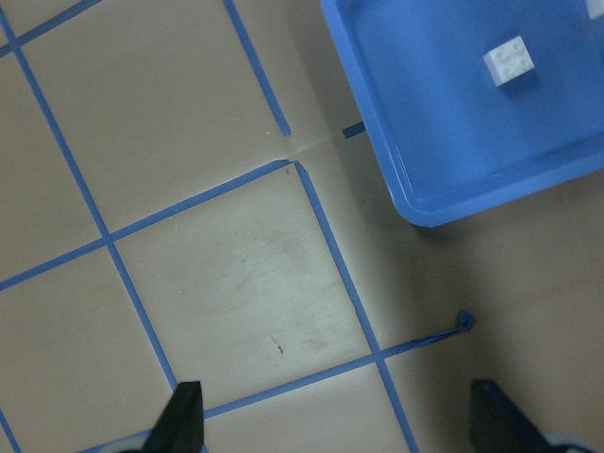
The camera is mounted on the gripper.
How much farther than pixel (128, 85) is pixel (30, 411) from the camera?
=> My estimate is 74 mm.
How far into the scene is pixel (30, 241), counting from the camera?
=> About 520 mm from the camera.
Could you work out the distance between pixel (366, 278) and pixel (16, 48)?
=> They're about 467 mm apart.
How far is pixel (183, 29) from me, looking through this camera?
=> It's about 463 mm away.
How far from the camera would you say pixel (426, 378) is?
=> Maybe 489 mm.
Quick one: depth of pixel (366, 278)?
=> The camera is 481 mm from pixel (366, 278).
